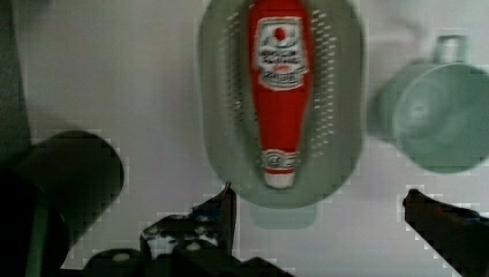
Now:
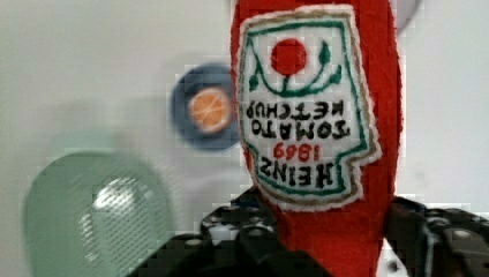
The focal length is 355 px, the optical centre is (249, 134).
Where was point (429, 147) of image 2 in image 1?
out of view
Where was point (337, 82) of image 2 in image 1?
moved
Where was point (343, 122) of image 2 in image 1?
moved
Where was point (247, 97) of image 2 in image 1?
moved
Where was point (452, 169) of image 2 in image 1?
out of view
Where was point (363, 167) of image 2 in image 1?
moved
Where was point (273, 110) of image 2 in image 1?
moved
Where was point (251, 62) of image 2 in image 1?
moved
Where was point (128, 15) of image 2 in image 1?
out of view
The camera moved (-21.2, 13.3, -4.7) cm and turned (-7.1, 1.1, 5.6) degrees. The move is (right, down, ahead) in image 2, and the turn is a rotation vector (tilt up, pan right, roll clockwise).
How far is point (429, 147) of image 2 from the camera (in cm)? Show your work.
Match in image 1: out of view, so can't triangulate
Estimated depth ≈ 45.1 cm
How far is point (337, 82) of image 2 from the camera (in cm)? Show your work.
Match in image 1: it moved, so can't triangulate
Estimated depth ≈ 11.8 cm
